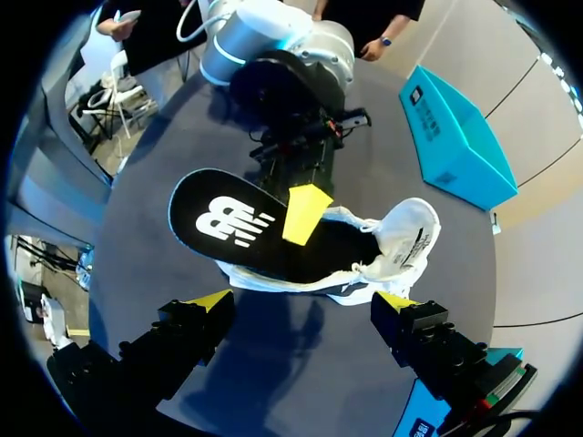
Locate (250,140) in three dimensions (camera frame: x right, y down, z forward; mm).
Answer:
(-98, -150, 313)

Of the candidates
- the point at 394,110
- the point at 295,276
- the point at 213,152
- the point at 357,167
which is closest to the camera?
the point at 295,276

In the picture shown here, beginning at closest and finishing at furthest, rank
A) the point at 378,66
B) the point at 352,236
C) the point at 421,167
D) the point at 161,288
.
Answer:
the point at 352,236, the point at 161,288, the point at 421,167, the point at 378,66

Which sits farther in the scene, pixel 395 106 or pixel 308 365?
pixel 395 106

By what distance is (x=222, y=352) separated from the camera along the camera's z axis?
203 mm

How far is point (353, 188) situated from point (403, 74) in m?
0.750

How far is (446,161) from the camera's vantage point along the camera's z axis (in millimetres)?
285

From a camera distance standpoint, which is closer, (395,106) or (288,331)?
(288,331)

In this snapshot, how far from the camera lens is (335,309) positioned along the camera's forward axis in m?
0.249

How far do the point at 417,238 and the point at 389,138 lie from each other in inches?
13.32

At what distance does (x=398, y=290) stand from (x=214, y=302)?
225 mm

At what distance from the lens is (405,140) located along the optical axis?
389mm

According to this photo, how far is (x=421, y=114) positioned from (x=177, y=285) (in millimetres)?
618

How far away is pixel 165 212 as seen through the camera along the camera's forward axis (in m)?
0.248

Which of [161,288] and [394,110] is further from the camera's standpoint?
[394,110]

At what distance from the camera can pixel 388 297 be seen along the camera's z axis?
9.3 cm

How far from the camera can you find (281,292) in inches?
9.66

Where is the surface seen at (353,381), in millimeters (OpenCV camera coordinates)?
(76, 243, 215)

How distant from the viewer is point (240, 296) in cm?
23.5

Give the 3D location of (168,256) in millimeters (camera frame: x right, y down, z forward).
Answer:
(-203, 48, 230)

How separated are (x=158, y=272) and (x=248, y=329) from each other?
0.159m

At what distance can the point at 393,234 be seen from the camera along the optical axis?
0.531ft

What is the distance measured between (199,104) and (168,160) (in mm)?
167
